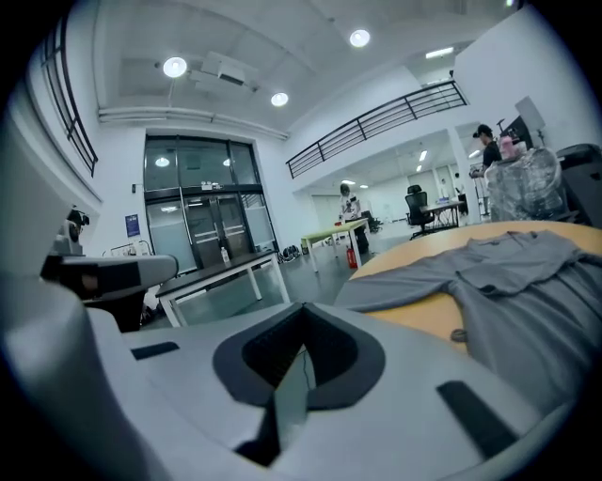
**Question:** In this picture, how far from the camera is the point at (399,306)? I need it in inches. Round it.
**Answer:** Depth: 9 in.

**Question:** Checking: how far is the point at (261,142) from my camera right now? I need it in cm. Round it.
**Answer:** Around 457 cm.

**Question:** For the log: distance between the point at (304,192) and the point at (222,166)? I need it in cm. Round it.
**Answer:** The distance is about 335 cm.

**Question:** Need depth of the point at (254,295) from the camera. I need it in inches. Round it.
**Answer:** Roughly 92 in.

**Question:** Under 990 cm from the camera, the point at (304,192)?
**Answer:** yep

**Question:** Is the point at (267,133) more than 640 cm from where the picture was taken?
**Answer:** nope

